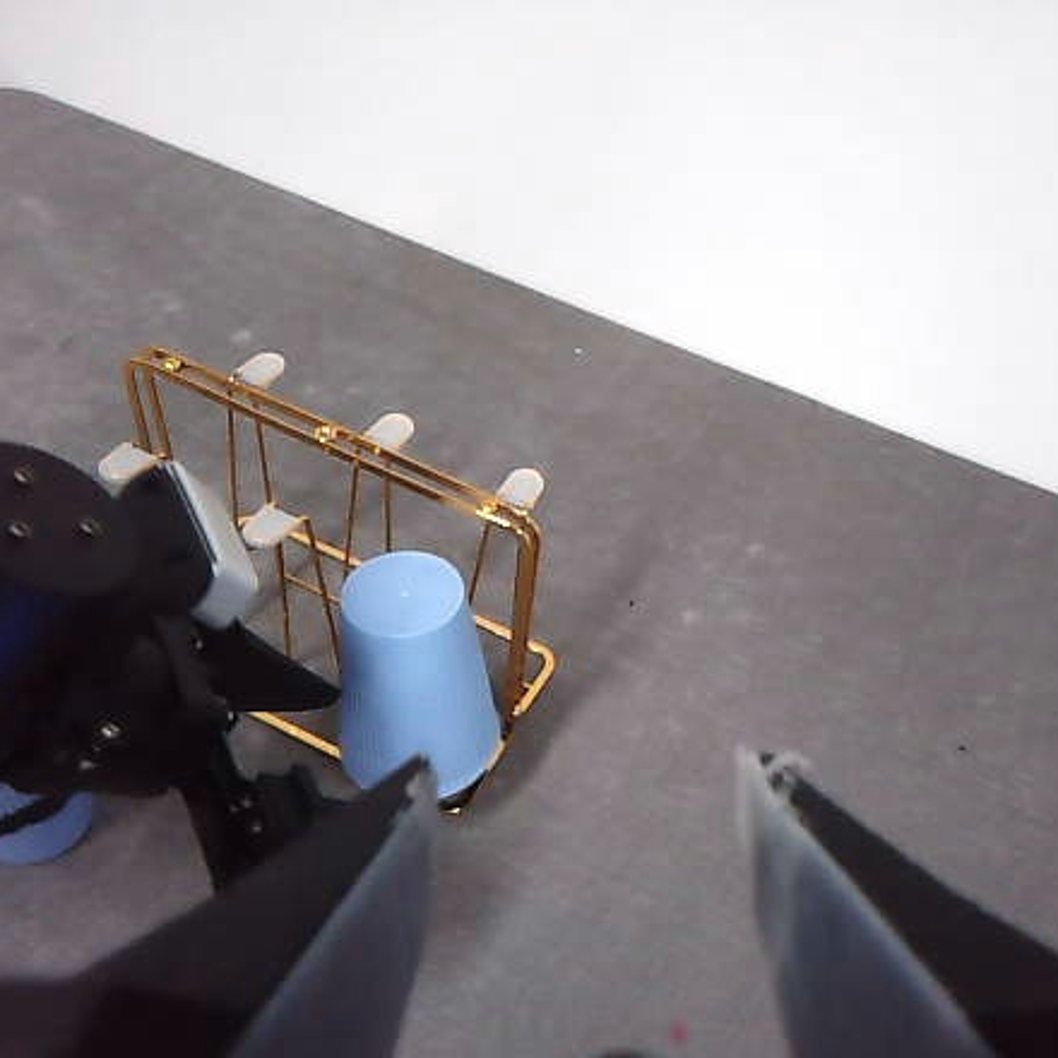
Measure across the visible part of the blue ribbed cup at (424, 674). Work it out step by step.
Real size ≈ 7.2 cm
Endpoints: (342, 674), (486, 674)
Apparent size = 486 - 342 = 144 px
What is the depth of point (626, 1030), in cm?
52.1
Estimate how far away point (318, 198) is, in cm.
96.2
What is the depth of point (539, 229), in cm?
89.4
